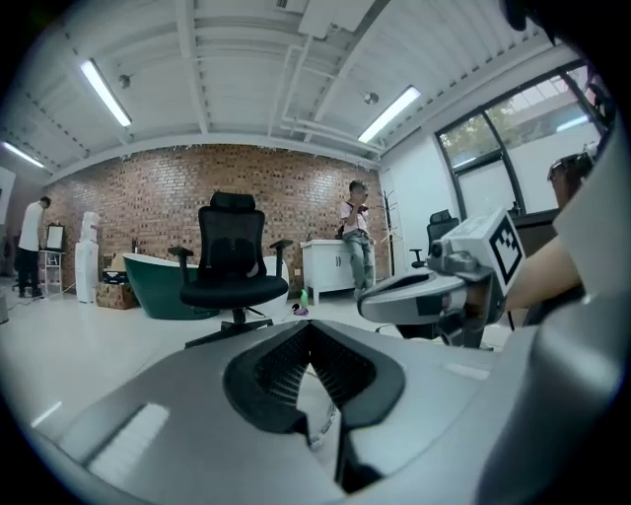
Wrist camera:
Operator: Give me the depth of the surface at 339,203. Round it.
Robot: It's about 255 cm away.
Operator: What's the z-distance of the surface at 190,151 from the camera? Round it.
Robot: Its depth is about 172 cm.
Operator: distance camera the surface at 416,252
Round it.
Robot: Roughly 185 cm from the viewpoint.
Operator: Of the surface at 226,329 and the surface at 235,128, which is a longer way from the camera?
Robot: The surface at 235,128, I'd say.
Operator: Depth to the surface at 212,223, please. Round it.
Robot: 98 cm from the camera.
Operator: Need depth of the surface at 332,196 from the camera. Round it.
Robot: It's 251 cm away.
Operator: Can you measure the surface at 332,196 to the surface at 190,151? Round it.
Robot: approx 251 cm
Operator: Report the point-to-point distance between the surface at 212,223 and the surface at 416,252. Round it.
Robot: Roughly 239 cm in a straight line.
